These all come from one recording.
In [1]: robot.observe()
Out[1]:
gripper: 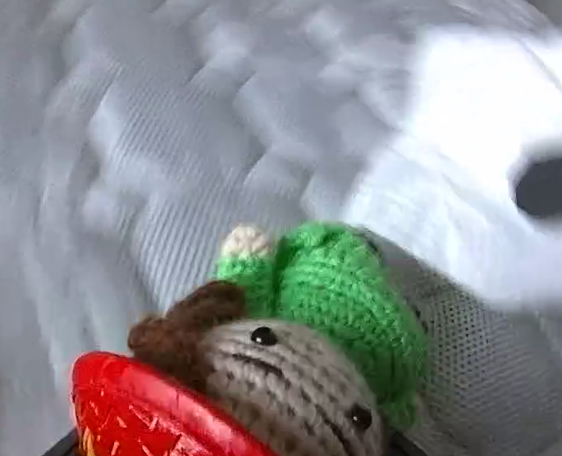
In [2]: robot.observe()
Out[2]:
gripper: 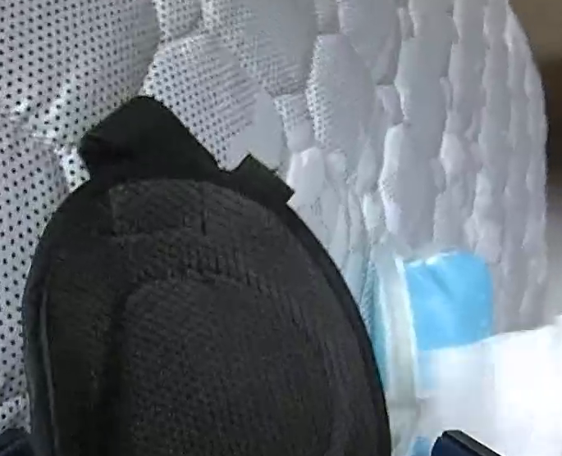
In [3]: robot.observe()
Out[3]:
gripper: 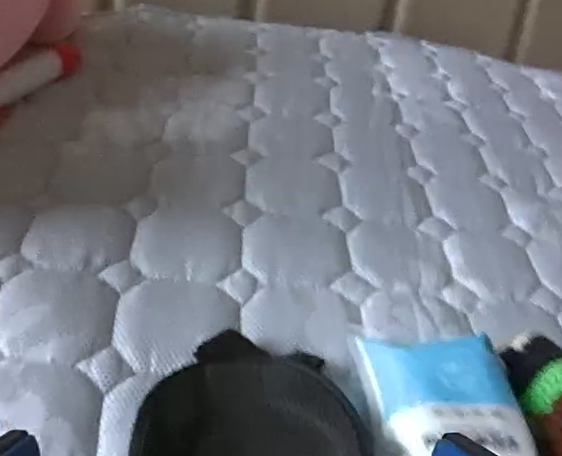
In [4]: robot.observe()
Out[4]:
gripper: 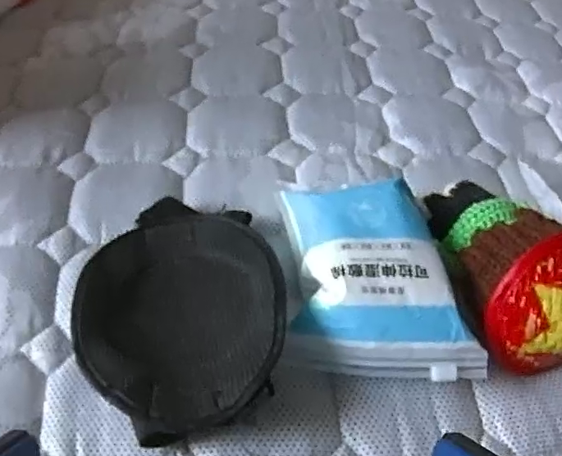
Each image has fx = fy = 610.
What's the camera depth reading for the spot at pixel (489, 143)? 43.3 centimetres.
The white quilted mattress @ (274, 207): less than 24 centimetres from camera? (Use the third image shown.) No.
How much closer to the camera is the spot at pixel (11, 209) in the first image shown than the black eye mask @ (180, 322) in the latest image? 8.2 centimetres.
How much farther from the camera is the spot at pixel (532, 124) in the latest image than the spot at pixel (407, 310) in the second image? 20.3 centimetres.
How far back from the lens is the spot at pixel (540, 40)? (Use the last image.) 55.3 centimetres.
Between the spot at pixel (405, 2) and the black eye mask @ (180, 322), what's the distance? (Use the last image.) 43.9 centimetres.
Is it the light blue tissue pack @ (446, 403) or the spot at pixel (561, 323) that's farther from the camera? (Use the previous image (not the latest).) The spot at pixel (561, 323).
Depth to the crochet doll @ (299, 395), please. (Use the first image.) 10.7 centimetres.
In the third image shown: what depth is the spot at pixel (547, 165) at 55.1 centimetres.
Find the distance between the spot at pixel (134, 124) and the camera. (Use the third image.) 49.5 centimetres.
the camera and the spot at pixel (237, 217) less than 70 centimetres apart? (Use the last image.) Yes.
